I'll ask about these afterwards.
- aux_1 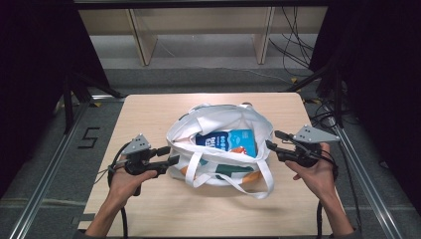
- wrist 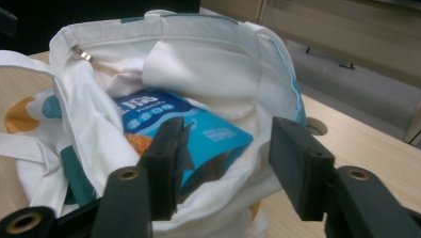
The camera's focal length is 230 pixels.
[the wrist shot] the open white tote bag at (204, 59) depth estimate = 271 mm
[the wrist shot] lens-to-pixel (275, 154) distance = 95 mm
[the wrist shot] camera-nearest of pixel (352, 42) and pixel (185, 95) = pixel (185, 95)
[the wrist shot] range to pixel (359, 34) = 1373 mm
